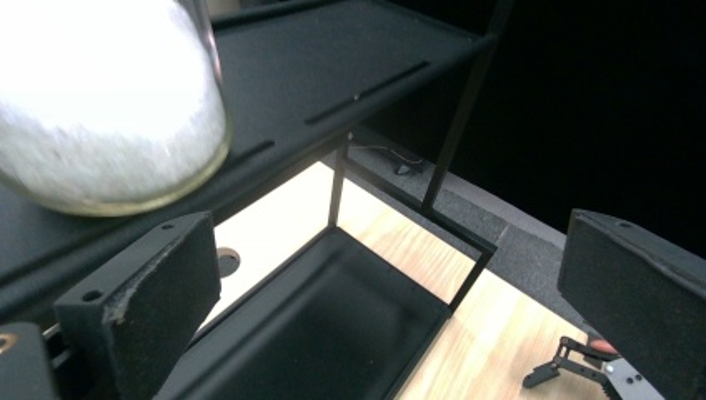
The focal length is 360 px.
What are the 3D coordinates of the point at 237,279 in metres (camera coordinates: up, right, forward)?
(-0.092, -0.136, 0.424)

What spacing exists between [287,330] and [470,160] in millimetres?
822

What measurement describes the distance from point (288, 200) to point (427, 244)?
0.206 m

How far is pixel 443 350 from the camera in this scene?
0.390m

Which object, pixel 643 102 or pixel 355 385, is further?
pixel 643 102

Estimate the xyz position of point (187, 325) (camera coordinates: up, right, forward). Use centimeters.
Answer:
(-2.8, -3.7, 8.0)

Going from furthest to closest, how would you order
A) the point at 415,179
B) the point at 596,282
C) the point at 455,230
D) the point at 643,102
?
1. the point at 415,179
2. the point at 643,102
3. the point at 455,230
4. the point at 596,282

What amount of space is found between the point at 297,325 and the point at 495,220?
3.968ft

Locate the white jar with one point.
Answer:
(107,109)

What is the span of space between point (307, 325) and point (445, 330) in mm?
155

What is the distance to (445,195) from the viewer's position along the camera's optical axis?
1488 millimetres

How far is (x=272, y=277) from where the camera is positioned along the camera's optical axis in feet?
1.368

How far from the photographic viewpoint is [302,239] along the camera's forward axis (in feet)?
1.571

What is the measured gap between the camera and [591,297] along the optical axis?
85mm

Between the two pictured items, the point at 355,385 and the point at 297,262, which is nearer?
the point at 355,385

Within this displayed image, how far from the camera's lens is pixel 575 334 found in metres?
0.422

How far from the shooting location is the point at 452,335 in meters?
0.404

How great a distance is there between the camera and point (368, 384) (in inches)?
13.79
